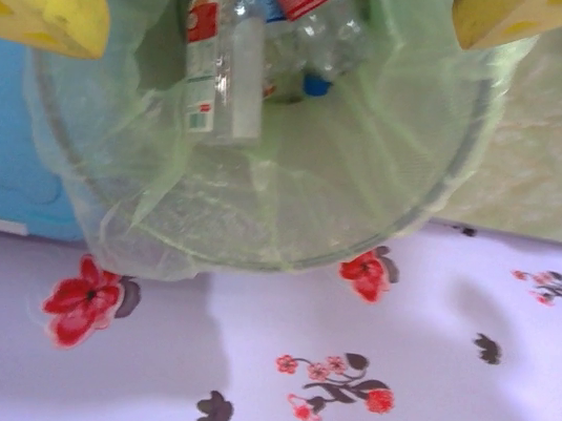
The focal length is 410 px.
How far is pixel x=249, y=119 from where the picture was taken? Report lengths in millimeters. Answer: 384
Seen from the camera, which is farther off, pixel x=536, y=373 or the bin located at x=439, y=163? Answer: pixel x=536, y=373
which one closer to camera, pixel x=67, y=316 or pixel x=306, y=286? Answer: pixel x=67, y=316
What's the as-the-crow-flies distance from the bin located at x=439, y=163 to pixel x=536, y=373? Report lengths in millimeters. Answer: 363
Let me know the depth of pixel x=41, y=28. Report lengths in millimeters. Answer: 73
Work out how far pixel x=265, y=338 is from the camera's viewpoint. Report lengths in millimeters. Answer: 438
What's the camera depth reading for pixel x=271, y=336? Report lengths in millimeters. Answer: 441
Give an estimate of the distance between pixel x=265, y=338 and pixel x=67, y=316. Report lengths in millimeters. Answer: 198
